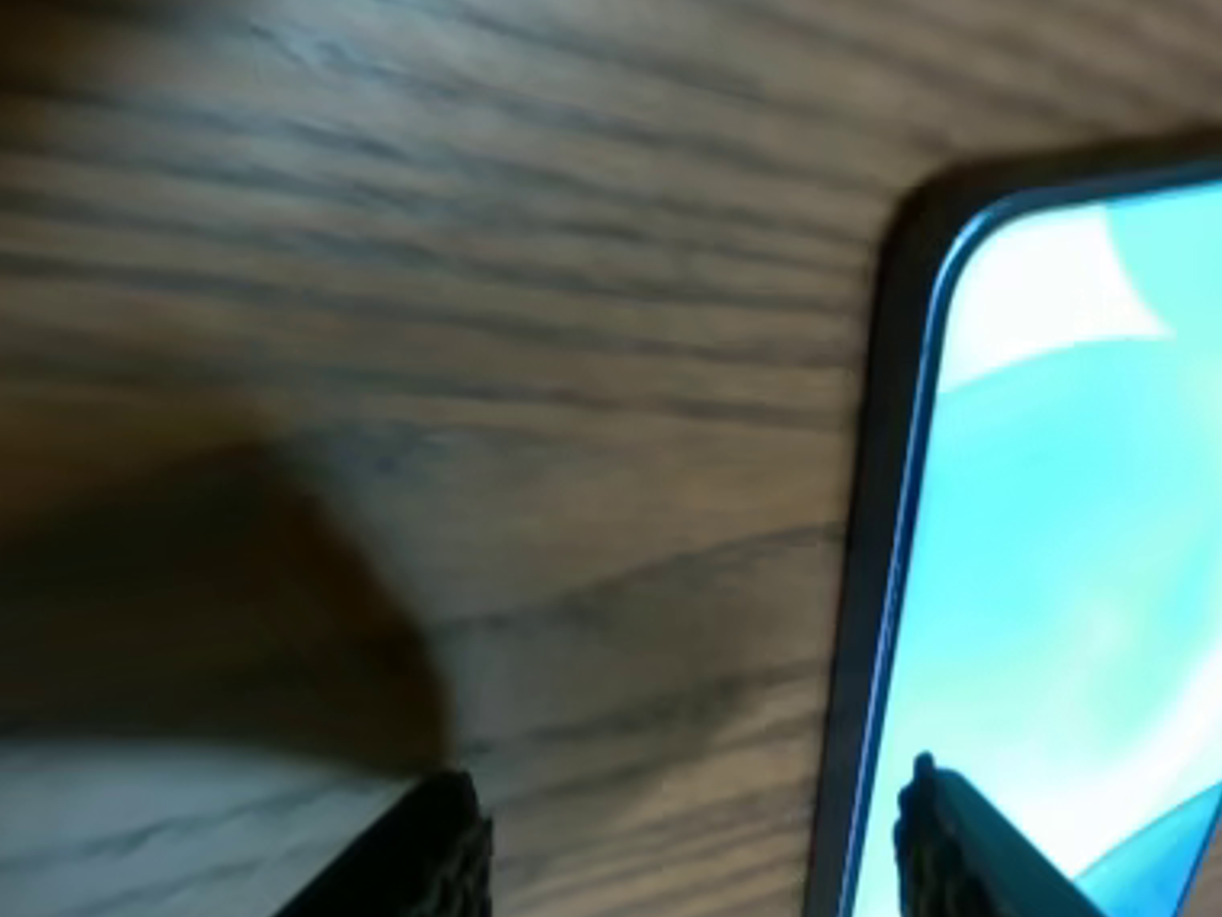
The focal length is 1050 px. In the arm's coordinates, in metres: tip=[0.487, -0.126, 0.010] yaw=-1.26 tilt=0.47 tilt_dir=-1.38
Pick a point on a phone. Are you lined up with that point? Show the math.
Phone: at (1152, 297)
Spot straight below the gripper: (590, 724)
Gap right in the image ≈ 0.056 m
Gap up in the image ≈ 0.041 m
Image right, in the arm's axes = (cos(yaw), sin(yaw)) = (cos(-1.26), sin(-1.26)) = (0.306, -0.952)
Image up, in the arm's axes = (-sin(yaw), cos(yaw)) = (0.952, 0.306)
Move = gap right × image right + gap up × image up = 0.056 × (0.306, -0.952) + 0.041 × (0.952, 0.306) = (0.056, -0.041) m
Target = tip + move = (0.487, -0.126) + (0.056, -0.041) = (0.543, -0.167) m
Distance to move = √(0.056² + (-0.041)²) = 0.069 m
Lined up (within 0.02 m)? 0.069 ≥ 0.02, so no
